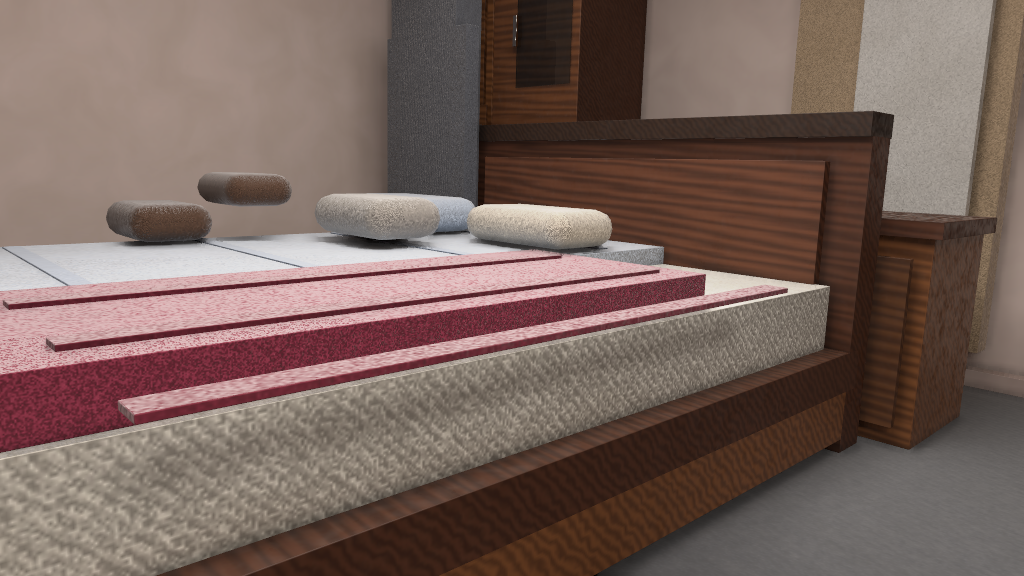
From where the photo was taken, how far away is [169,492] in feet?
3.352

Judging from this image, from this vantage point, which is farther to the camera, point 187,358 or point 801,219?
point 801,219

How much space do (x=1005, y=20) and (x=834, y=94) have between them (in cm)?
74.6

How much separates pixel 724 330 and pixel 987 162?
78.27 inches

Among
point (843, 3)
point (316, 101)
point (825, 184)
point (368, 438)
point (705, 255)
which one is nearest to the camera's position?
point (368, 438)

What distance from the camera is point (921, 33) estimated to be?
3228 mm

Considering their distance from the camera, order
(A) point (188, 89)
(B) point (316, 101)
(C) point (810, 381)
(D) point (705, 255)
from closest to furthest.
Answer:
(C) point (810, 381)
(D) point (705, 255)
(A) point (188, 89)
(B) point (316, 101)

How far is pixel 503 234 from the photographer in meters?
2.730

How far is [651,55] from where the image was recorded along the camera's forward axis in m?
4.570

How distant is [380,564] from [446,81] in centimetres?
280.7

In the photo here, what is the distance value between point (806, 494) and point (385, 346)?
5.010 feet

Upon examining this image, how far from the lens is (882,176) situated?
242.3 cm

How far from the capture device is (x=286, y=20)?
4.059 metres

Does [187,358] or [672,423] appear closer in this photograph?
[187,358]

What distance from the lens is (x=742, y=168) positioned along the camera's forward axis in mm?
2627

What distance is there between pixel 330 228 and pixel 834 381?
6.155 ft

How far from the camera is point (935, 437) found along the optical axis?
2.684 m

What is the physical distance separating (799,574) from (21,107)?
11.948 ft

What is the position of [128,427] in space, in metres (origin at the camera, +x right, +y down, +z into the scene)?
(-0.528, 0.192, 0.990)

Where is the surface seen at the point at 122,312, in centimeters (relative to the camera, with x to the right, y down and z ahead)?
(-67.8, 4.3, 125.3)

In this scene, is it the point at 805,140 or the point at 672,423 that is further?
the point at 805,140

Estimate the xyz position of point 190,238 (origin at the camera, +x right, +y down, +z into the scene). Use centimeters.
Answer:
(-114.0, -17.5, 255.0)

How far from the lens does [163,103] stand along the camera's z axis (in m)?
3.684
